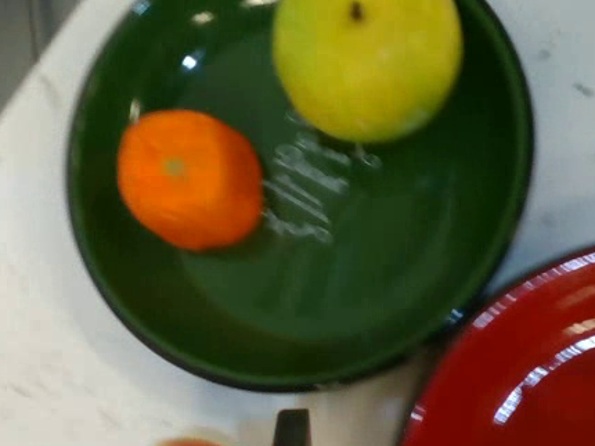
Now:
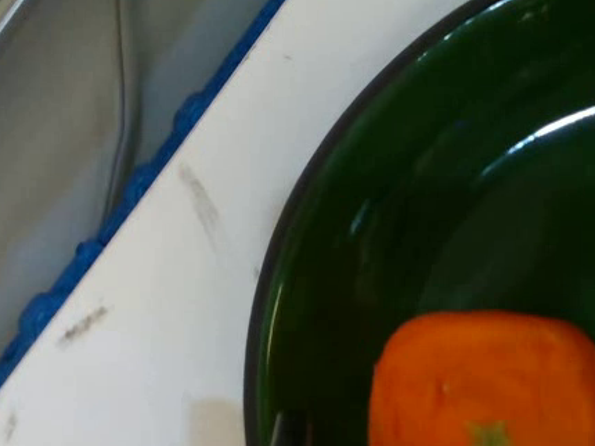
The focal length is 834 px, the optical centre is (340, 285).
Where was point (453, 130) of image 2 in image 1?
[180, 39]
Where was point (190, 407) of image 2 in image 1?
[45, 208]
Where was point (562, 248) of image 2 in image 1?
[241, 100]
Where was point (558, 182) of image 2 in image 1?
[239, 66]
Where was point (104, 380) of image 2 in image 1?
out of view
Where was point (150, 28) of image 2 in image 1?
hidden
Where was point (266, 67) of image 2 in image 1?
[88, 18]
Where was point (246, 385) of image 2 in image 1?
[66, 173]
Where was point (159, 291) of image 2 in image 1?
[28, 145]
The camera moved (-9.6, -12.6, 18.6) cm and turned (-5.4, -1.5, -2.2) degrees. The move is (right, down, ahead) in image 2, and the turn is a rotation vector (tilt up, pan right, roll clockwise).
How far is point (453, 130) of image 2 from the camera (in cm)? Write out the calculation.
Same point in image 1: (180, 39)
Lens distortion: small
Without the rotation = (180, 39) rotated by (5.4, 1.5, 2.2) degrees = (209, -54)
Shift in x = 209 - 453 = -244 px
Pixels from centre = 209 - 340 = -131 px
Depth = (focal length * move right - pixels from centre * move ahead) / shift = (834 * (-9.6) - (-131) * 18.6) / (-244) = (-8006.4 - (-2436.6)) / (-244) = -5569.8 / (-244) = 22.8 cm
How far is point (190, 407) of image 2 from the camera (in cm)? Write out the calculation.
Same point in image 1: (45, 208)
Lens distortion: small
Without the rotation = (45, 208) rotated by (5.4, 1.5, 2.2) degrees = (70, 118)
Shift in y = 118 - 407 = -289 px
Pixels from centre = 118 - 285 = -167 px
Depth = (focal length * move down - pixels from centre * move ahead) / shift = (834 * (-12.6) - (-167) * 18.6) / (-289) = (-10508.4 - (-3106.2)) / (-289) = -7402.2 / (-289) = 25.6 cm
